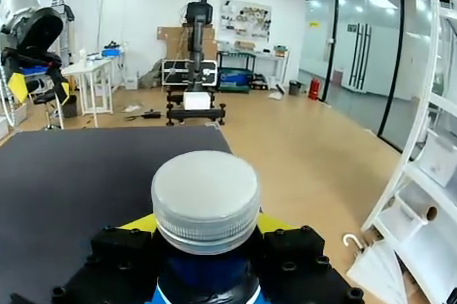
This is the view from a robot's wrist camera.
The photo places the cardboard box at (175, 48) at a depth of 349.9 cm.
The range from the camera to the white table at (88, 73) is 168.0 cm.
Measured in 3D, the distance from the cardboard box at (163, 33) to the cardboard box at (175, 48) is 38.5 cm.
